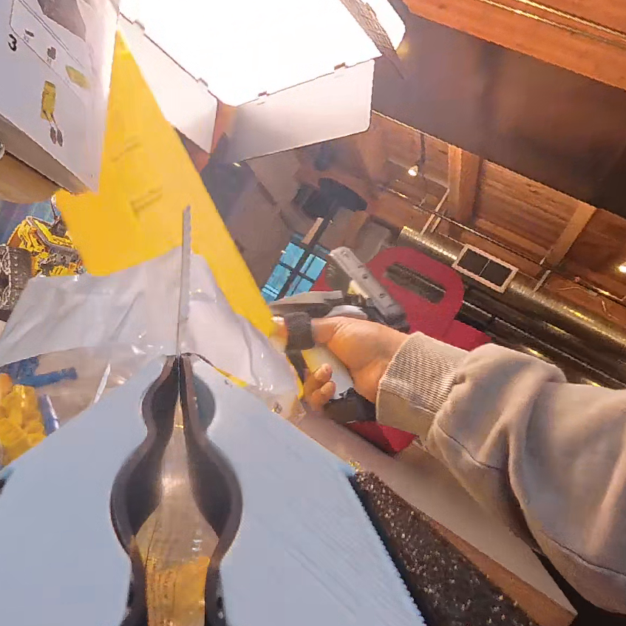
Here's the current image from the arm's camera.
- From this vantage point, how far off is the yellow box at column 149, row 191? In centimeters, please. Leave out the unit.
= 38.6
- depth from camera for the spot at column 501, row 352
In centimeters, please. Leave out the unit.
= 50.7
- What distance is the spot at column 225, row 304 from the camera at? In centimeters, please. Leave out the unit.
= 16.5
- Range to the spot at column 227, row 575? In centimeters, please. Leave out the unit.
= 7.2
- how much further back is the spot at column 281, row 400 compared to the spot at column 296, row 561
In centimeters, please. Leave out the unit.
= 10.0
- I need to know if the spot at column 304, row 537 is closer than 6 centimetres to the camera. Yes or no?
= no
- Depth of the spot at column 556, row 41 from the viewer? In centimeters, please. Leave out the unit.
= 414.3
